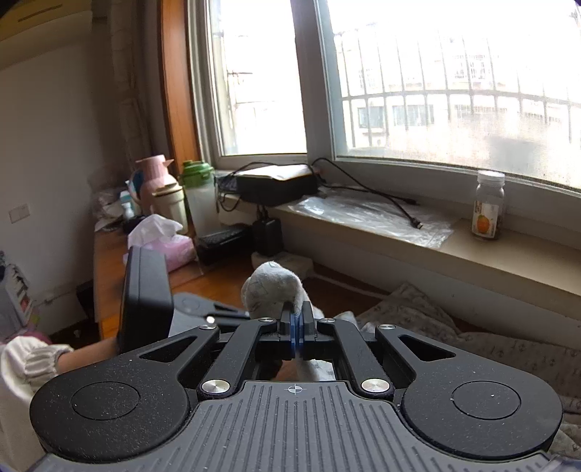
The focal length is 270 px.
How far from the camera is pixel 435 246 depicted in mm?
294

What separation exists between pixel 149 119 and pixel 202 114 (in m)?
0.427

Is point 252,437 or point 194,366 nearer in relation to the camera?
point 252,437

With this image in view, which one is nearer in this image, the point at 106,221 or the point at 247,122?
the point at 247,122

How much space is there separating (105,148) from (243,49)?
1.185m

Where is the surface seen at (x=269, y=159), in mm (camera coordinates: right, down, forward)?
(-88, -250, 777)

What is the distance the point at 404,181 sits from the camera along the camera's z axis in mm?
429

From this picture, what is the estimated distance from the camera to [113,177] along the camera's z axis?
1.390 metres

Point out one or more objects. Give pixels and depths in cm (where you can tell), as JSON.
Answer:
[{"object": "window sill", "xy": [508, 254]}, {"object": "small bottle", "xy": [488, 205], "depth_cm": 28.0}]

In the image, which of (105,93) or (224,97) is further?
(105,93)

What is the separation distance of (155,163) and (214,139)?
349 millimetres

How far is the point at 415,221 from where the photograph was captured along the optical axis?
0.363m

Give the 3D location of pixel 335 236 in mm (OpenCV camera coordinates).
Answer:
(56, -10, 412)

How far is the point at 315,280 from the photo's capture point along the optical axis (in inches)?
18.55

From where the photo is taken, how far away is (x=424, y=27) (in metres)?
0.309

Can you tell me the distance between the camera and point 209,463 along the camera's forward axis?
0.032 meters

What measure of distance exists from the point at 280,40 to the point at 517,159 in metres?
0.652

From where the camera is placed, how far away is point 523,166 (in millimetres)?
289
